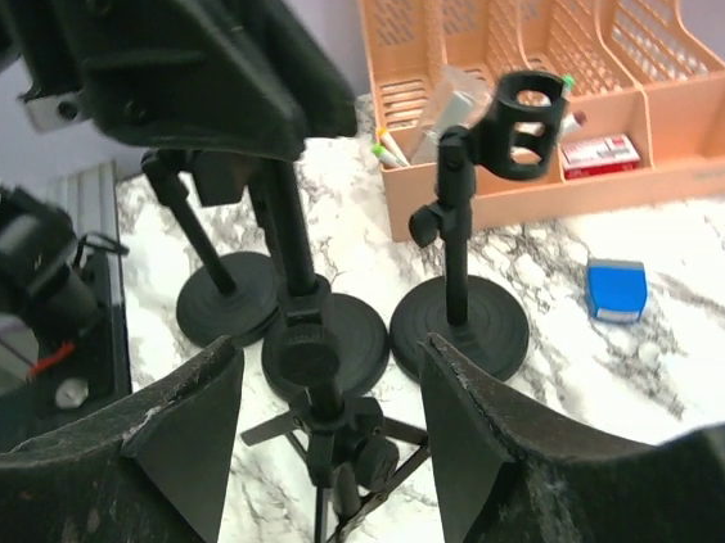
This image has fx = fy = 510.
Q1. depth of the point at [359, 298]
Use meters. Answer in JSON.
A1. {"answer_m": 0.466}

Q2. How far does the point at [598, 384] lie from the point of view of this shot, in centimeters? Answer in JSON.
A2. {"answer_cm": 37.6}

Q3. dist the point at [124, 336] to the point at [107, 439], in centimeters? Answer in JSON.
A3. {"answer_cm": 45.1}

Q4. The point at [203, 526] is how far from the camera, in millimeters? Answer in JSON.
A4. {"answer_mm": 107}

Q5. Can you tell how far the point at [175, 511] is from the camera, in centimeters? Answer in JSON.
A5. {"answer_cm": 9.0}

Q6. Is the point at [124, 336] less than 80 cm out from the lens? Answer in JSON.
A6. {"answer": true}

